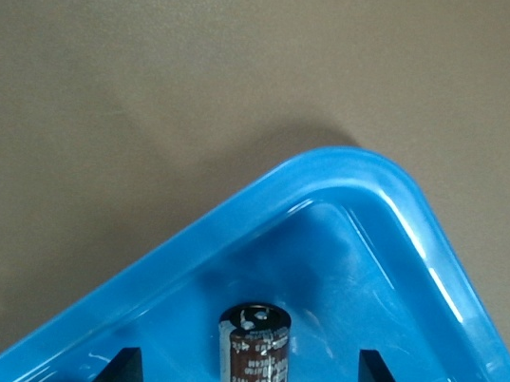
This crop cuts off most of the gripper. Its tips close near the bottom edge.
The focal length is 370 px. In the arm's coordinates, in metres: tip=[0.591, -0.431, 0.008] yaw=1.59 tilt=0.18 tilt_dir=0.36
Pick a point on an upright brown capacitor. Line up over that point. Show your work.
Upright brown capacitor: at (255, 364)
Spot straight below the gripper: (250, 369)
Gap right in the picture ≈ 0.003 m
Gap up in the picture ≈ 0.015 m
Picture right, in the arm's axes = (cos(yaw), sin(yaw)) = (cos(1.59), sin(1.59)) = (-0.019, 1.000)
Picture up, in the arm's axes = (-sin(yaw), cos(yaw)) = (-1.000, -0.019)
Move = gap right * picture right + gap up * picture up = 0.003 * (-0.019, 1.000) + 0.015 * (-1.000, -0.019) = (-0.015, 0.003) m
New position = tip + move = (0.591, -0.431) + (-0.015, 0.003) = (0.576, -0.428) m
Distance to move = sqrt((-0.015)^2 + 0.003^2) = 0.015 m
Lined up to begin with (within 0.02 m)? 0.015 < 0.02, so yes
